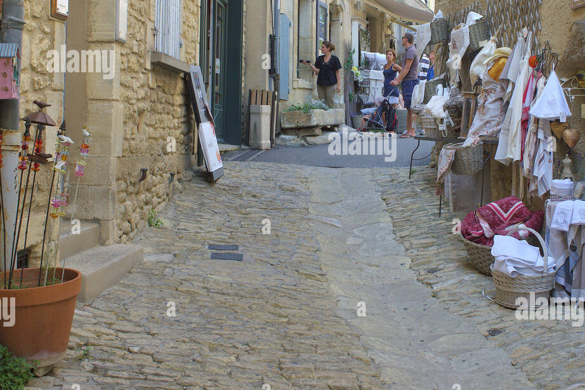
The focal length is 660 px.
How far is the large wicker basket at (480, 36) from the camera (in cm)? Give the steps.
Edge pixels: (480, 18), (478, 49)
Real span: about 33.9 cm
Span in the image = sqrt((480 - 478)^2 + (49 - 18)^2) = 31 px
Depth = focal length * real span / span in the image = 660 * 33.9 / 31 = 721.7 cm
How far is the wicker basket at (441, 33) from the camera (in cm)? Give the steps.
Edge pixels: (440, 18), (440, 42)
Real span: about 30.2 cm
Span in the image = 42 - 18 = 24 px
Depth = focal length * real span / span in the image = 660 * 30.2 / 24 = 830.5 cm
